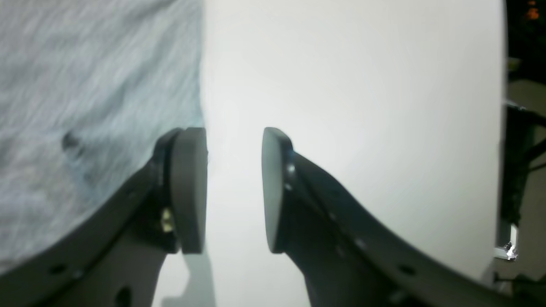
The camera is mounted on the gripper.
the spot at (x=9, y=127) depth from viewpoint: 0.173 m.
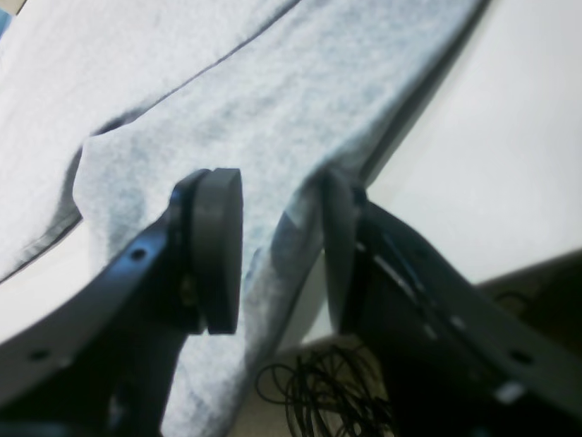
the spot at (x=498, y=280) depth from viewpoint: 0.106 m.
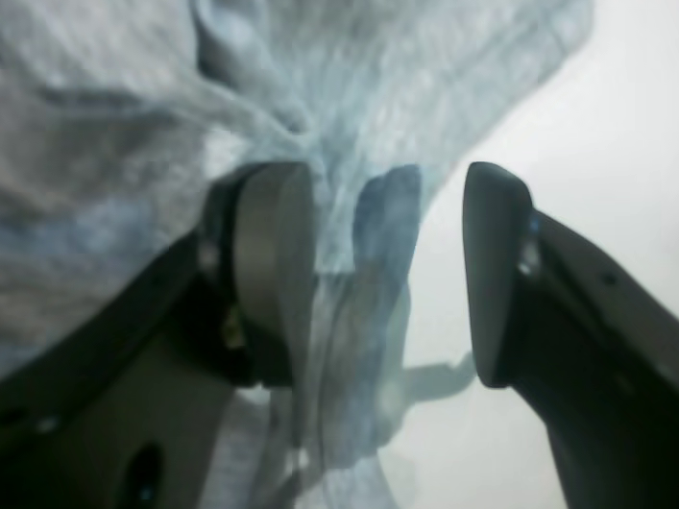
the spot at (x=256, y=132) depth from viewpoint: 0.118 m.
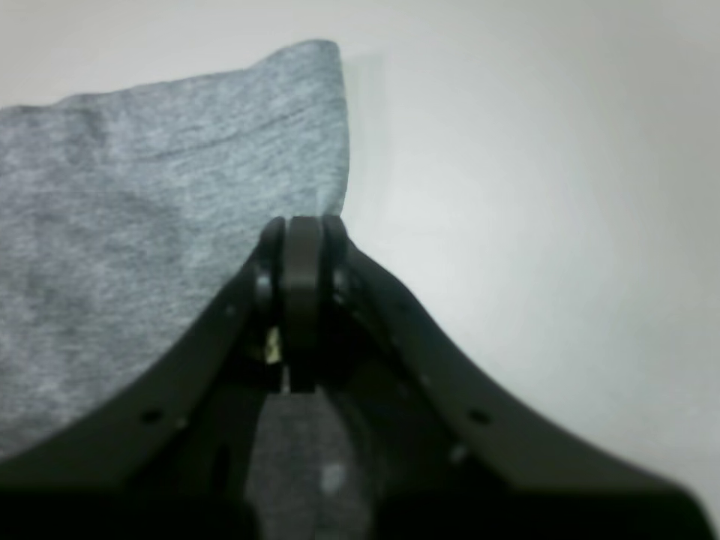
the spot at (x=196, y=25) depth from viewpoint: 0.179 m.
